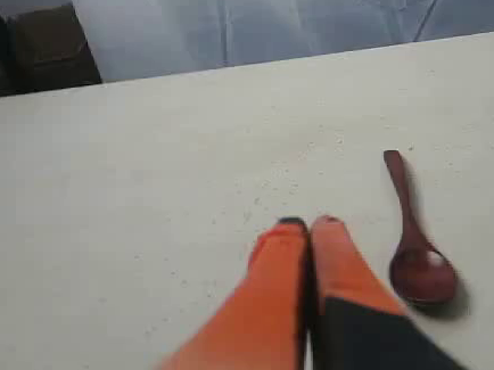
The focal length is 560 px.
| the spoon at (414,237) left or right of hand | right |
| the spoon at (414,237) camera distance (centimeters) | 38 |
